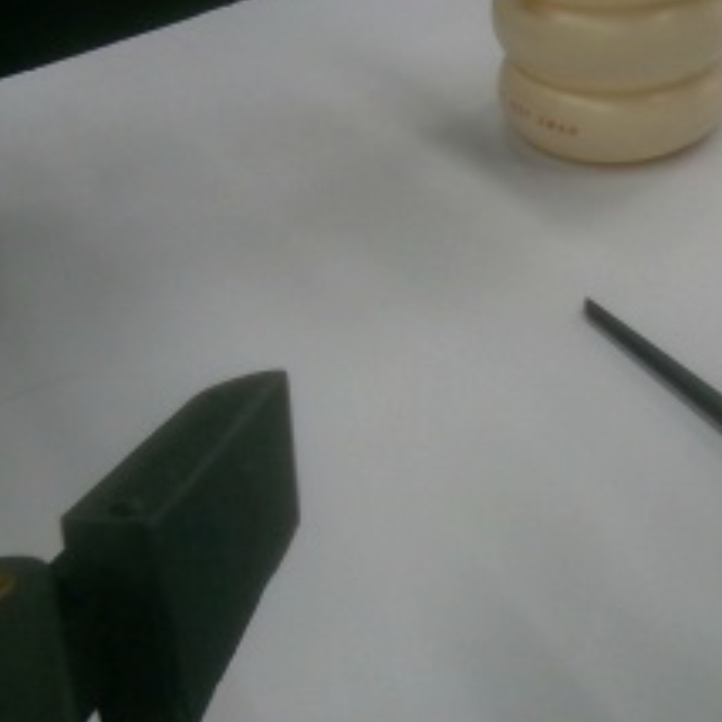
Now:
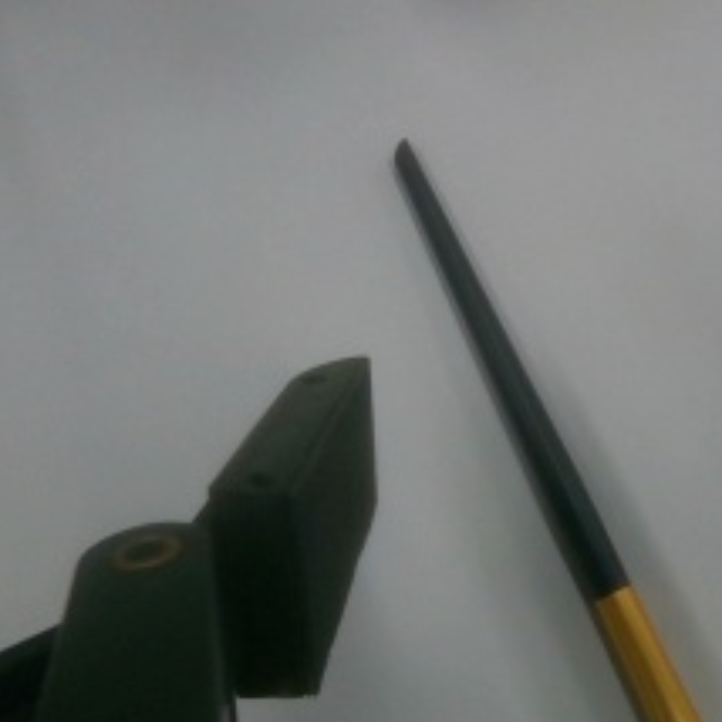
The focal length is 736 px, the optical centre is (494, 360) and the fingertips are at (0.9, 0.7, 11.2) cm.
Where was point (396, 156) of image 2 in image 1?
[585, 308]
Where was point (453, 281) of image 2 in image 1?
[666, 373]
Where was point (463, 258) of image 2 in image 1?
[668, 357]
